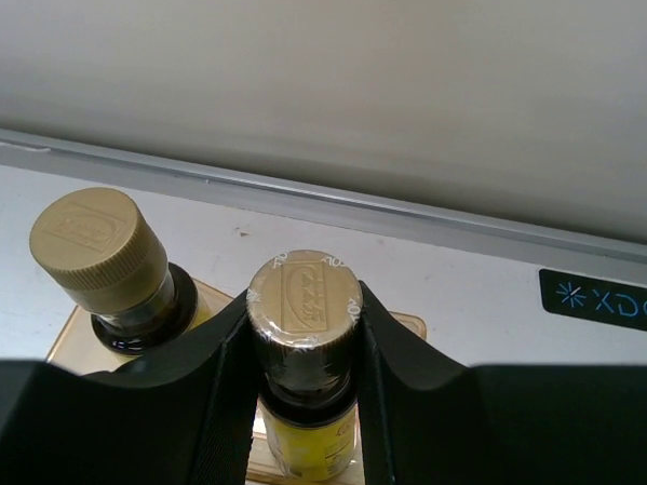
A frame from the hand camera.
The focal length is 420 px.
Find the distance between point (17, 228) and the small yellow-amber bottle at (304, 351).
289 millimeters or so.
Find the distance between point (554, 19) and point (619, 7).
31 millimeters or so.
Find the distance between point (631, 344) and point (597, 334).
21 millimeters or so.
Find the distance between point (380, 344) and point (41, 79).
366 millimeters or so.
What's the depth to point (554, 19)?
232 millimeters.
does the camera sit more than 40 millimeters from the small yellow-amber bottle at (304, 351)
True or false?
True
